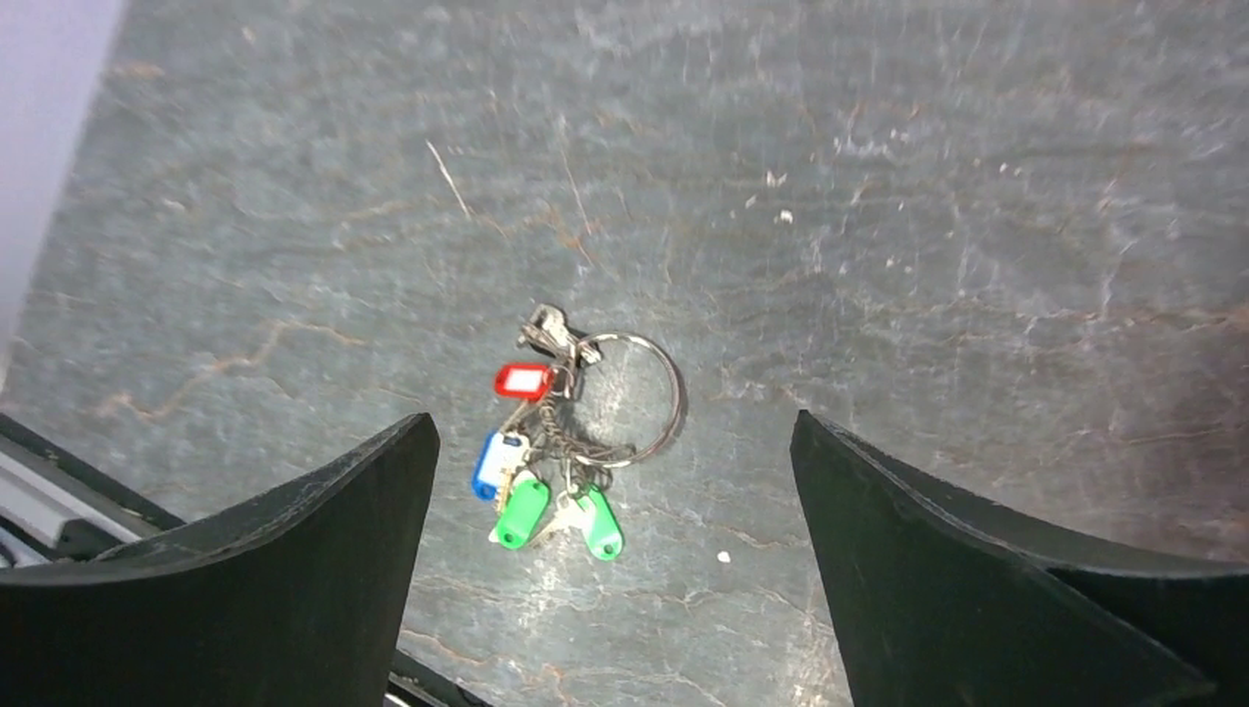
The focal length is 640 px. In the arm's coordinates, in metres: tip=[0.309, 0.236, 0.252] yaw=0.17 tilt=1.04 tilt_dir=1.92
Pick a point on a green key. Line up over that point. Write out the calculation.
Green key: pixel (604, 541)
Going straight down, the gripper lands at: (731, 434)
Error right in the image ≈ -0.079 m
Error up in the image ≈ -0.065 m
Image right, in the arm's axes = (cos(yaw), sin(yaw)) = (cos(0.17), sin(0.17)) = (0.986, 0.169)
Image up, in the arm's axes = (-sin(yaw), cos(yaw)) = (-0.169, 0.986)
Move = error right × image right + error up × image up = -0.079 × (0.986, 0.169) + (-0.065) × (-0.169, 0.986) = (-0.067, -0.077) m
New position = tip + move = (0.309, 0.236) + (-0.067, -0.077) = (0.242, 0.159) m
Distance to move = √((-0.067)² + (-0.077)²) = 0.102 m
Lined up before moving (within 0.02 m)? 0.102 ≥ 0.02, so no
